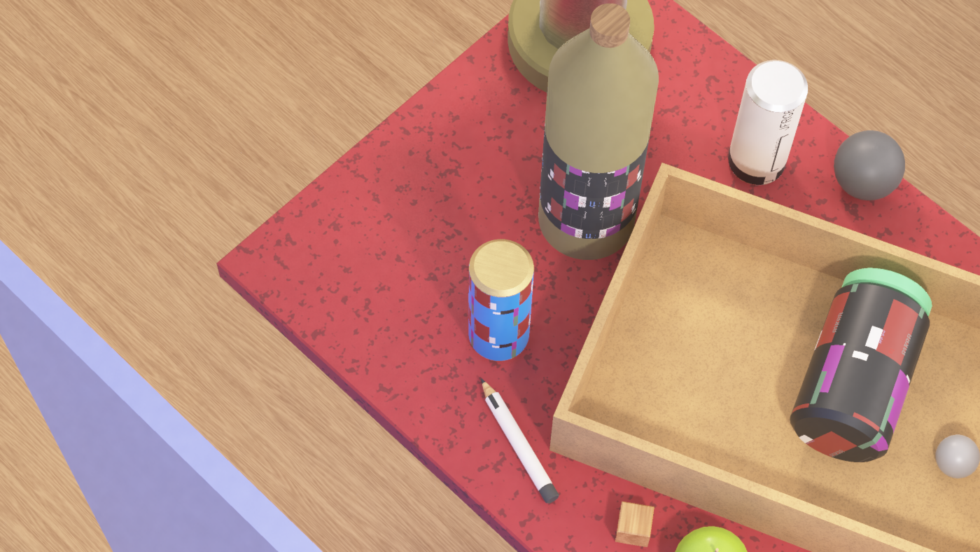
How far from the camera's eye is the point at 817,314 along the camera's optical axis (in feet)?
5.429

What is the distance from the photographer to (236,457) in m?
2.547

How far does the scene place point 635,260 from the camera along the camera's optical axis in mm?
1629

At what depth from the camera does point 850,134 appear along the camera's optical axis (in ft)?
9.163

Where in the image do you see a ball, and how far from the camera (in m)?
(869, 165), 1.661 m

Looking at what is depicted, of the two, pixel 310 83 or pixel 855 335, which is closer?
pixel 855 335

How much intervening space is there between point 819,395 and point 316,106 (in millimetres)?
1417

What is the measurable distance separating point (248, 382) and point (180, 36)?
0.591 meters

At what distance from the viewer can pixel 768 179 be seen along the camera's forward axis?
67.17 inches

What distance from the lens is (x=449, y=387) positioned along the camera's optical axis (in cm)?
162.2

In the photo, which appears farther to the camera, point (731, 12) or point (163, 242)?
point (731, 12)

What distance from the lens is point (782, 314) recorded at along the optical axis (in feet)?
5.427

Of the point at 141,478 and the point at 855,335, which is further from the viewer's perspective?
the point at 855,335

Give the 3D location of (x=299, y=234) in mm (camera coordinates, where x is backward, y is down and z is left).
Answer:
(-1688, -38, 172)

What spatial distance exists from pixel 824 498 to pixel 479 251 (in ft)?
1.182

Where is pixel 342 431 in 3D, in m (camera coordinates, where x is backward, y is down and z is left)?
(-2.567, 0.213, 0.202)

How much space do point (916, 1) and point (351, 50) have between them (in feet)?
2.882

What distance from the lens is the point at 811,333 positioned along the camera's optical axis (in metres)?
1.646

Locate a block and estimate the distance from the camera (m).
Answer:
(634, 524), 1.539 m
